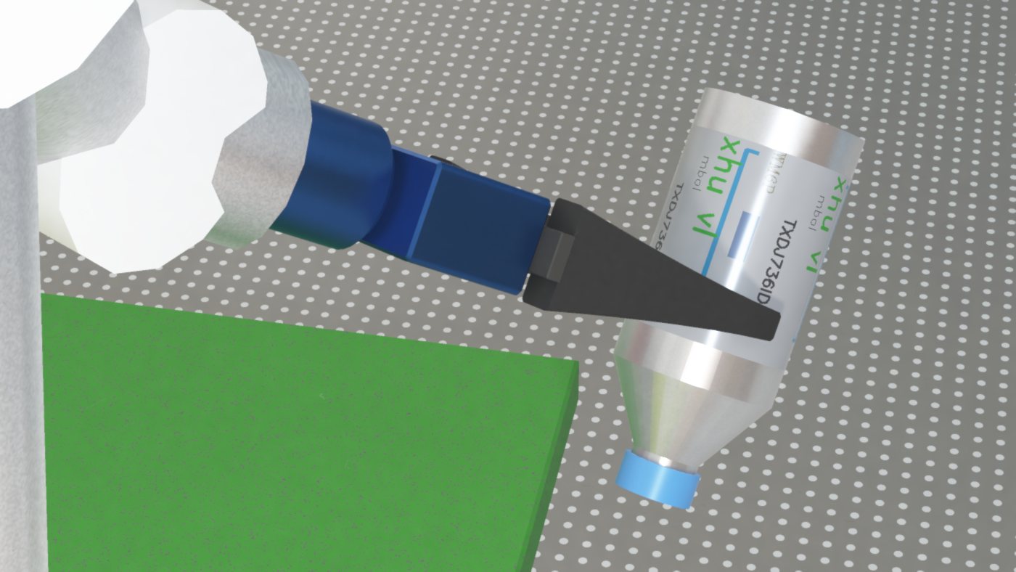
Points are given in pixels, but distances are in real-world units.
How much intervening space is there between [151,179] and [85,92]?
8.1 centimetres

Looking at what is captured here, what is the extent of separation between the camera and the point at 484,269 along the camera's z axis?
29.72 inches

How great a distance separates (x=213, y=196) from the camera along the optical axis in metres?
0.710

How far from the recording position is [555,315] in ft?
8.130

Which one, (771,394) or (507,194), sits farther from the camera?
(771,394)

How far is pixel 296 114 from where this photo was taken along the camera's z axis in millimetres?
720

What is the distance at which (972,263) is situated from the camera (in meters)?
2.549

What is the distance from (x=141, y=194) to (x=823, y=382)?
176.4 centimetres

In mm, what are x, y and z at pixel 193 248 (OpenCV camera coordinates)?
(-353, -42, 2575)

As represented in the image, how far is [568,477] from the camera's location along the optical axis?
89.53 inches

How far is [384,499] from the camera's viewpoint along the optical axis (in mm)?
1098

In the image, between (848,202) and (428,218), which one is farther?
(848,202)

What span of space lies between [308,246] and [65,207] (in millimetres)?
1921

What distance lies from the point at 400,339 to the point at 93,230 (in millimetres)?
528

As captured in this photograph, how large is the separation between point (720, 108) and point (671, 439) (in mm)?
124

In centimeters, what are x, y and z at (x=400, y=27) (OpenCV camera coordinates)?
(-13.8, -33.2, 295.0)

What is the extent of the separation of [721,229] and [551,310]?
3.95 inches

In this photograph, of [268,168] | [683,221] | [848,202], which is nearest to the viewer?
[268,168]

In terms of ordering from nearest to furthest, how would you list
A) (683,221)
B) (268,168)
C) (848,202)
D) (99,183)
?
(99,183) < (268,168) < (683,221) < (848,202)

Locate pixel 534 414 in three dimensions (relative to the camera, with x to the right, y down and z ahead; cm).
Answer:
(1.3, 6.4, 114.7)

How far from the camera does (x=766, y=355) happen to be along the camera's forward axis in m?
0.844

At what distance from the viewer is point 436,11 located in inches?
117.30
